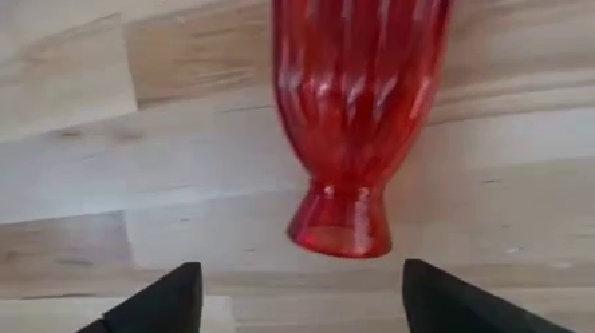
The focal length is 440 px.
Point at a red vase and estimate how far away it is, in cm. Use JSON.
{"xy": [359, 12], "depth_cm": 11.4}
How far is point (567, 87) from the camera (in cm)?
13.8
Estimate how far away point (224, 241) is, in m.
0.193
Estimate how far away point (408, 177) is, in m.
0.160
